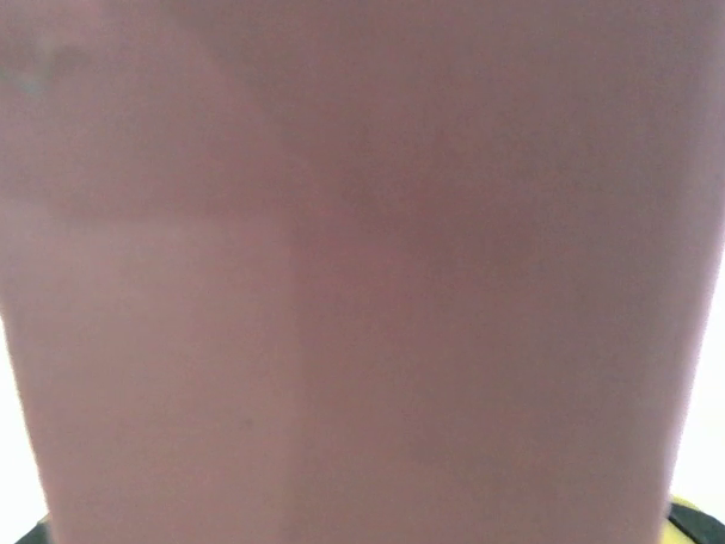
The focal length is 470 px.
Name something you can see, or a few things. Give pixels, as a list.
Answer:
- paper box [358,286]

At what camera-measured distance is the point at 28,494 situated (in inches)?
5.29

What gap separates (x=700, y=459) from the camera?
16.23 inches

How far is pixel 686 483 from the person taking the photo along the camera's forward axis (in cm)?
42.3

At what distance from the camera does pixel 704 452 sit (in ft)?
1.341
